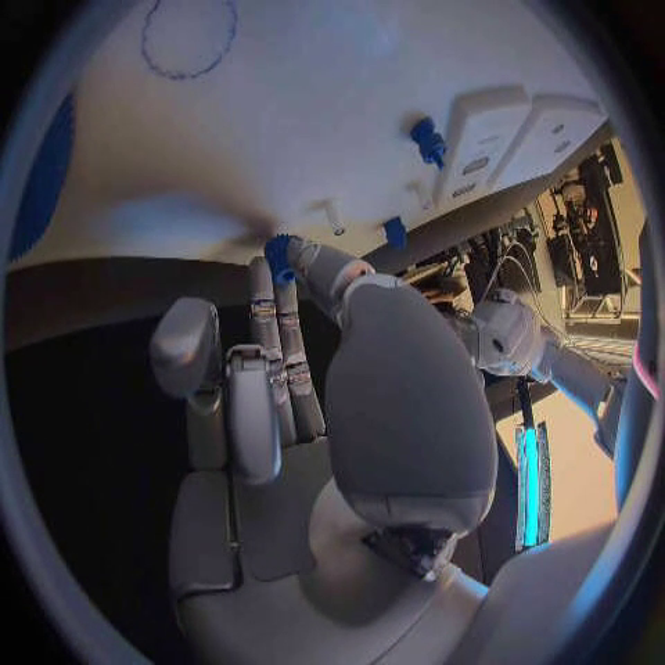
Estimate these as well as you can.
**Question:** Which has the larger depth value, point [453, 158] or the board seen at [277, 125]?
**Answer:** point [453, 158]

